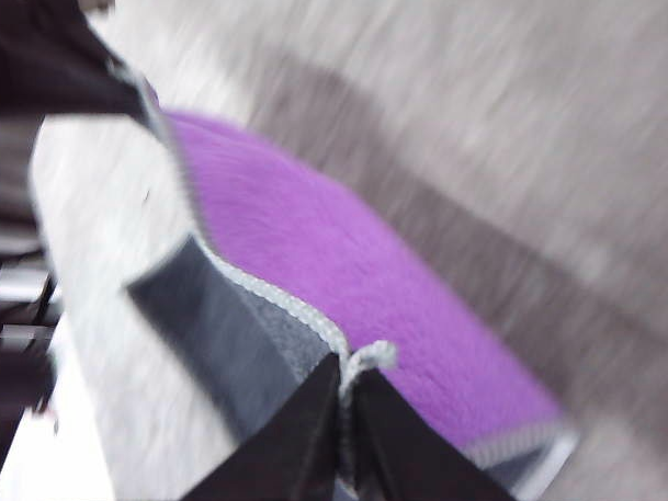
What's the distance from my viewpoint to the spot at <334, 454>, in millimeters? 100 mm
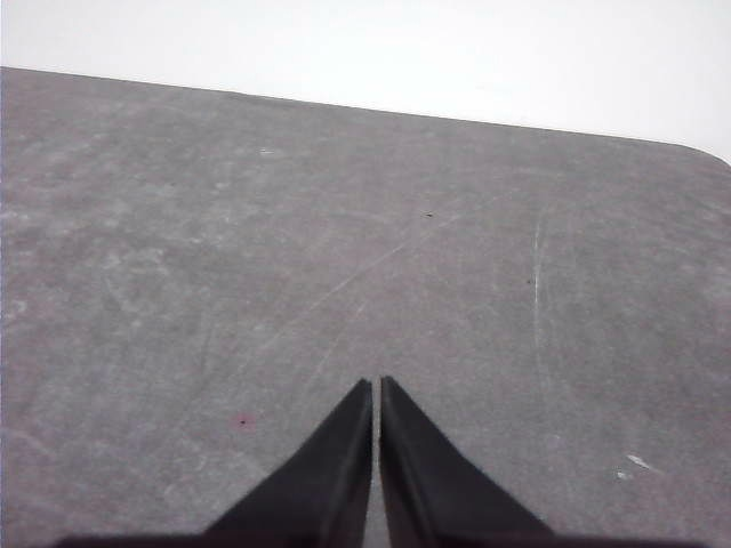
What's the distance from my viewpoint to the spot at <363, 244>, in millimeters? 403 mm
